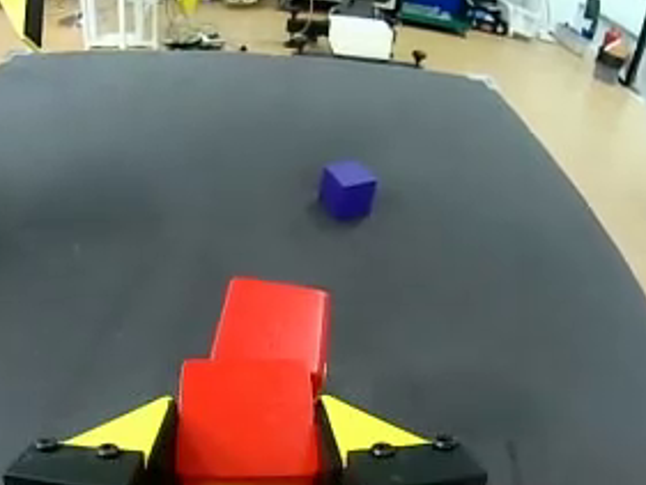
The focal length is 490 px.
What distance separates the red cube seen at (249,410) from the camera?
A) 5.6 cm B) 17.9 cm C) 10.0 cm

C)

What's farther from the viewpoint: the spot at (389,182) or the spot at (465,31)?
A) the spot at (465,31) B) the spot at (389,182)

A)

In this image, is the spot at (589,77) over 200 cm away from the camera?
A) Yes B) No

A)

Checking: how far is the spot at (203,244) from my camera right now?
A) 17.1 cm B) 32.0 cm

B)

is the spot at (329,279) closer than 10 cm to the camera
A) No B) Yes

A)

